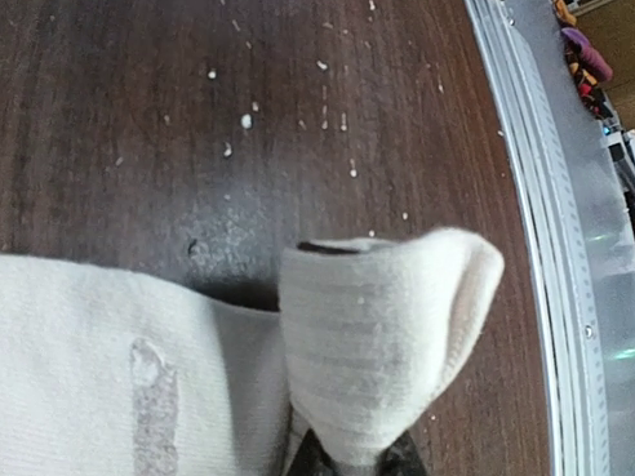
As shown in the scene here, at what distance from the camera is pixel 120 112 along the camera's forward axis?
9.0 cm

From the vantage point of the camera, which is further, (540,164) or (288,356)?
(540,164)

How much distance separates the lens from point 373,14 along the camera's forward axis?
0.177 meters

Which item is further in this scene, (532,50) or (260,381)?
(532,50)

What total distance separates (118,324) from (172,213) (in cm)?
2.8

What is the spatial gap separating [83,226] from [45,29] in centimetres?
4.8

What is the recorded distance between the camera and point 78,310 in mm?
74

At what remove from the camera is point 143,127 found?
9.4cm

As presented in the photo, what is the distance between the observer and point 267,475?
0.090 meters

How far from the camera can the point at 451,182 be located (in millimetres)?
185

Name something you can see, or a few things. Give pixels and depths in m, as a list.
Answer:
- loose roll [380,314]: 0.072 m
- metal rail [573,288]: 0.268 m

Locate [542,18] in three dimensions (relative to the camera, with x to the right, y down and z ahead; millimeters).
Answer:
(313, -309, 500)

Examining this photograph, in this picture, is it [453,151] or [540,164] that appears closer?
[453,151]

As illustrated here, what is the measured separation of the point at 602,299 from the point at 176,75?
1.256 feet

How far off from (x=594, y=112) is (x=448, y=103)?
0.521 meters

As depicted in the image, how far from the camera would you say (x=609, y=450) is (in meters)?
0.281

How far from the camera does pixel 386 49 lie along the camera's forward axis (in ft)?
0.578

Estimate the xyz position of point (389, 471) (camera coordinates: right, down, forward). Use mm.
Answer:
(13, 44, 73)
